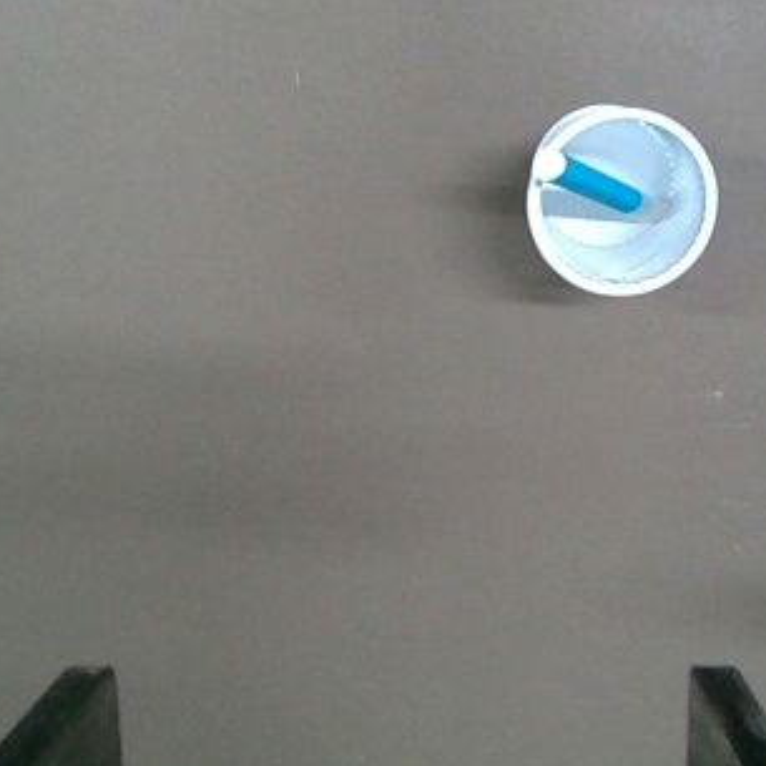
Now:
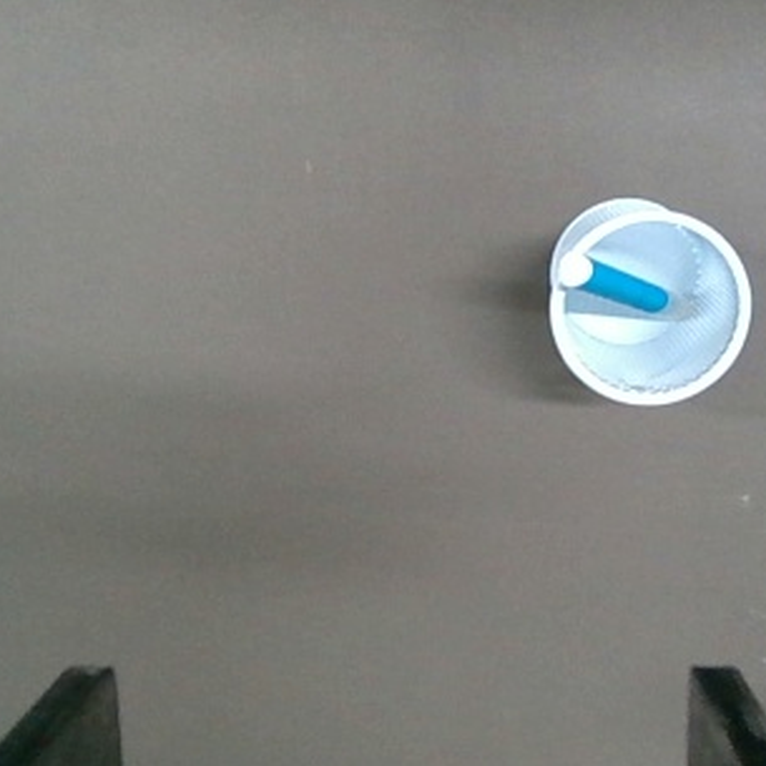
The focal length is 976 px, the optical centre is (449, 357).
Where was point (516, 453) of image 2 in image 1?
[499, 353]
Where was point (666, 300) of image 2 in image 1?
[640, 200]
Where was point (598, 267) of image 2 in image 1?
[572, 163]
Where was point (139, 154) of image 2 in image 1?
[133, 67]
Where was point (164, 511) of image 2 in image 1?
[165, 413]
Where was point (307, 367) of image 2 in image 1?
[299, 273]
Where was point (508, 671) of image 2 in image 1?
[494, 562]
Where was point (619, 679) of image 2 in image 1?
[599, 568]
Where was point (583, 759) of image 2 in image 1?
[566, 644]
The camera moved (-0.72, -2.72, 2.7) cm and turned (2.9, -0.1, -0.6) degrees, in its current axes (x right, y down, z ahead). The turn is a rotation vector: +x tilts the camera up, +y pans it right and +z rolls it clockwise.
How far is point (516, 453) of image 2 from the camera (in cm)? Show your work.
Same point in image 1: (499, 353)
Lens distortion: small
Without the rotation = (499, 353) rotated by (-2.9, 0.1, 0.6) degrees = (501, 403)
Parallax in y = 403 - 453 = -50 px
Pixels from centre = 403 - 357 = 46 px
Depth = (focal length * move down - pixels from centre * move ahead) / parallax = (976 * (-2.72) - 46 * 2.7) / (-50) = (-2654.72 - 124.2) / (-50) = -2778.92 / (-50) = 55.6 cm
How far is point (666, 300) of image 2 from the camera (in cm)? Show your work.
Same point in image 1: (640, 200)
Lens distortion: small
Without the rotation = (640, 200) rotated by (-2.9, 0.1, 0.6) degrees = (642, 252)
Parallax in y = 252 - 300 = -48 px
Pixels from centre = 252 - 357 = -105 px
Depth = (focal length * move down - pixels from centre * move ahead) / parallax = (976 * (-2.72) - (-105) * 2.7) / (-48) = (-2654.72 - (-283.5)) / (-48) = -2371.22 / (-48) = 49.4 cm
